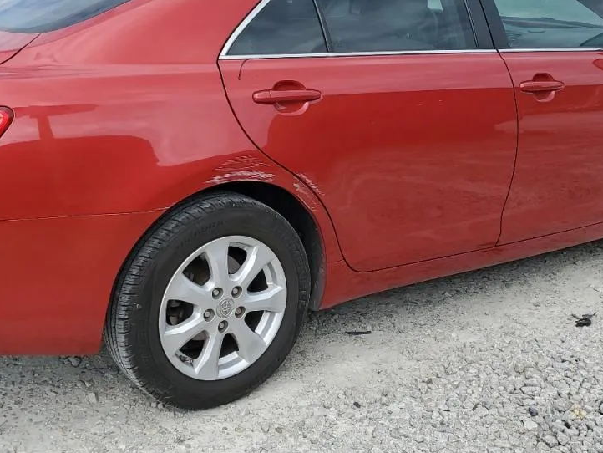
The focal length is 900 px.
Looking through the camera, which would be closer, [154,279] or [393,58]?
[154,279]

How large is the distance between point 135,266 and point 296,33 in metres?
0.99

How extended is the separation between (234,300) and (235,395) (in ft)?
1.14

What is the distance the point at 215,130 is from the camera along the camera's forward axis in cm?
278

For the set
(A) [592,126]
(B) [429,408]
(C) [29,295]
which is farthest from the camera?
(A) [592,126]

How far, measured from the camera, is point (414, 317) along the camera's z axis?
383 cm

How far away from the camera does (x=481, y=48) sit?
355 centimetres

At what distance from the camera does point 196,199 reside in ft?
9.29

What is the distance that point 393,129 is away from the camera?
3.21 m

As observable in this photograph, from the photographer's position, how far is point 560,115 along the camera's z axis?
3.71 m

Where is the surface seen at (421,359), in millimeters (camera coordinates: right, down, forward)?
(454, 503, 3450)

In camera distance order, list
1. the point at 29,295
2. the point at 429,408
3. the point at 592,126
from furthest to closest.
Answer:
1. the point at 592,126
2. the point at 429,408
3. the point at 29,295

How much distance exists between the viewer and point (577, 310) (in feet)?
12.9

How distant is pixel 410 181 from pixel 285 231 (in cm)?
58

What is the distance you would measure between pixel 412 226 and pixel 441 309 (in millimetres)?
656

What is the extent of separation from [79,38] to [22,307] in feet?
2.69

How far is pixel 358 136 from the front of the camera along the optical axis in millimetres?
3121

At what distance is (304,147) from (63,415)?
1193mm

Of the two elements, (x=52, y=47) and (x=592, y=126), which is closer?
(x=52, y=47)

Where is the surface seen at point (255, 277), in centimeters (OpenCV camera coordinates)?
(-16, 17, 304)

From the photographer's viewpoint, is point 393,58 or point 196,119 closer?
point 196,119

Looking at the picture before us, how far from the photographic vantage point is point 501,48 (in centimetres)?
361

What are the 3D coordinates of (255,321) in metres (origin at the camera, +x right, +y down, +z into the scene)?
(-0.16, 0.33, 3.13)
